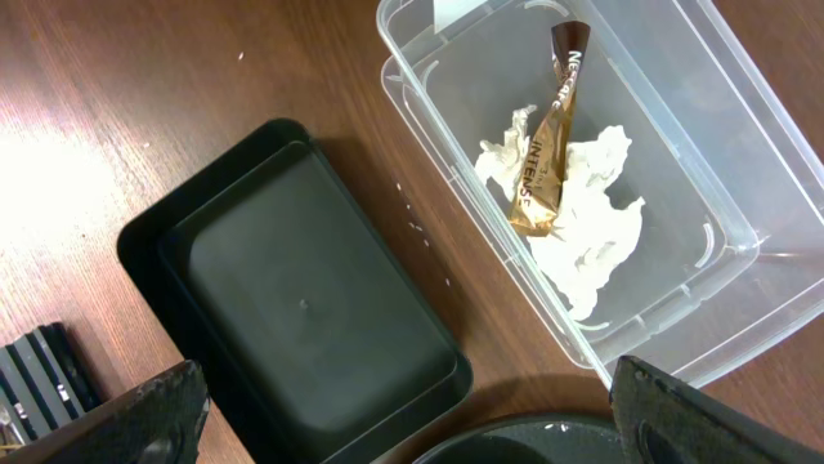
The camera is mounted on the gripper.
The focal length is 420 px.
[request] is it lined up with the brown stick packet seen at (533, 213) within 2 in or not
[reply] nope
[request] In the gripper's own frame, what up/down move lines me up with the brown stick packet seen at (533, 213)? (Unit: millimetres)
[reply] down by 61
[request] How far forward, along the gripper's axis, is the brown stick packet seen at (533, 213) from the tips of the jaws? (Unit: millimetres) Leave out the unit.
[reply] 237
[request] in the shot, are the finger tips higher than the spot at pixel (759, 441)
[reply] yep
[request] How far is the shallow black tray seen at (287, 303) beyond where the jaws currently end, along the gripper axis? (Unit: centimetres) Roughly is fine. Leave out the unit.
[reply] 23
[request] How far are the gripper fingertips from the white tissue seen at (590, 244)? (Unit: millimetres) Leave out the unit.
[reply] 286
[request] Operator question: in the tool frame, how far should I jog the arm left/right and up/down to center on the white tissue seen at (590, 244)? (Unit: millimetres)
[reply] right by 145, down by 86
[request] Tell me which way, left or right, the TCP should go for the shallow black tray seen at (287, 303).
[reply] left
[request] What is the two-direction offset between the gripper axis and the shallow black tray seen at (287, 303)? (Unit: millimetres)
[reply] left by 111, down by 147
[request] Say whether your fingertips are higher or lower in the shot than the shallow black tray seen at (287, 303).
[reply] lower
